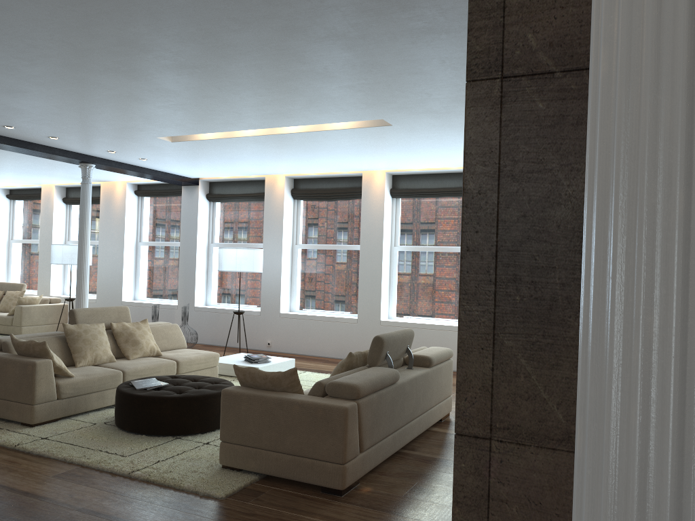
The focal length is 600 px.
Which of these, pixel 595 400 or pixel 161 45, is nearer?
pixel 595 400

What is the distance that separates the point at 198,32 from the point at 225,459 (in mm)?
2928

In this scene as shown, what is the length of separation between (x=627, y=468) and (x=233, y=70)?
474cm

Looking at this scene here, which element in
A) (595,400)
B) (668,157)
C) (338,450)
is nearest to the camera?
(668,157)

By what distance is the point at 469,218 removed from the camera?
1.71m

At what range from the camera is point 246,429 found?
419 centimetres

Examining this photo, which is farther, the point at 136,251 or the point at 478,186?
the point at 136,251

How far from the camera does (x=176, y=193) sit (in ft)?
37.9

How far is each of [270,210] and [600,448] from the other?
10.1 m

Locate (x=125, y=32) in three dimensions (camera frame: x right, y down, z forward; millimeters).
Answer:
(-1479, -1515, 4006)

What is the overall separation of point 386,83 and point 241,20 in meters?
1.54

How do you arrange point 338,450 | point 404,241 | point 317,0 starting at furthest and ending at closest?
point 404,241 > point 338,450 > point 317,0

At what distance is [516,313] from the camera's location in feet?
5.41

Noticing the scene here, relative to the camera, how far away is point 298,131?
6.84m

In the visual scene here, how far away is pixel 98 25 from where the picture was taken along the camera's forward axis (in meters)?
3.89

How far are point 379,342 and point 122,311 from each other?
3.55 metres

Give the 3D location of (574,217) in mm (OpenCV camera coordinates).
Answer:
(600, -114, 1590)

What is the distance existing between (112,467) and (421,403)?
252cm

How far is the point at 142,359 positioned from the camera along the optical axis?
6.66 meters

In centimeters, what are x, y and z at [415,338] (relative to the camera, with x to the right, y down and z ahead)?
(103, 118, 916)

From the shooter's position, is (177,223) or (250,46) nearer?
(250,46)

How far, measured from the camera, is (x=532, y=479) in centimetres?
162

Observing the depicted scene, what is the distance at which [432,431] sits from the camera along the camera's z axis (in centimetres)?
556
